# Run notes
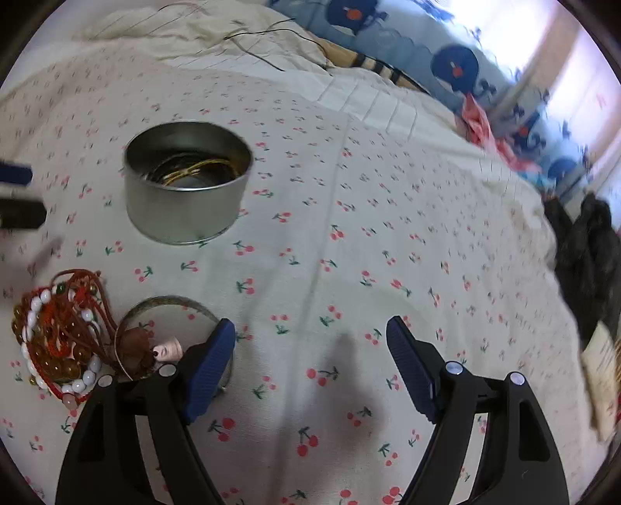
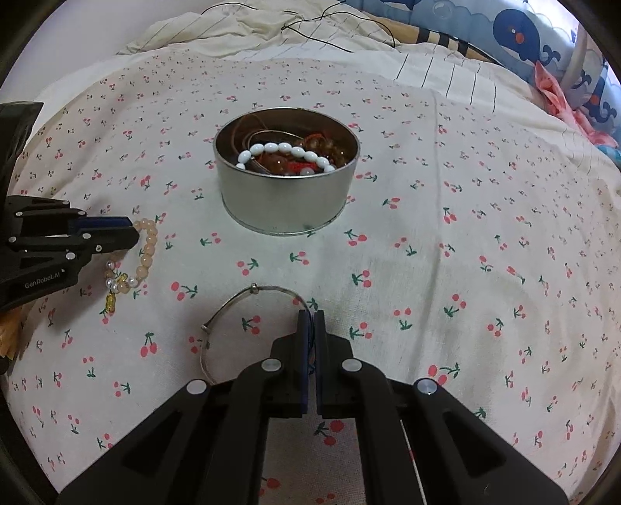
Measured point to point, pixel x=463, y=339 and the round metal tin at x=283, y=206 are 128 mm apart.
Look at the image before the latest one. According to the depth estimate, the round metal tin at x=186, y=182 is 170 mm from the camera.
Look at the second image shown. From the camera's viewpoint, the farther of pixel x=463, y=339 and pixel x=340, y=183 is pixel x=340, y=183.
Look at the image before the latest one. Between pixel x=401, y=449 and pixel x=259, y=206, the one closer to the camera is pixel x=401, y=449.
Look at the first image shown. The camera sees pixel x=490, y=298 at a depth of 215 mm.
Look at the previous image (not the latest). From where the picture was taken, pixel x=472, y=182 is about 410 mm away.
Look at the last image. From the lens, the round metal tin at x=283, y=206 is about 135 mm away.
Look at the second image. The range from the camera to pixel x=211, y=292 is 130 mm.
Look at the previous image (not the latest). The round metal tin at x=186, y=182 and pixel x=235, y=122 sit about 149 mm from each other.
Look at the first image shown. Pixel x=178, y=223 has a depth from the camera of 135 mm.
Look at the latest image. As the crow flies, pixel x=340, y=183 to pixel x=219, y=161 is 74 mm.
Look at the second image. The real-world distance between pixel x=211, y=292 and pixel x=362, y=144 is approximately 190 mm.
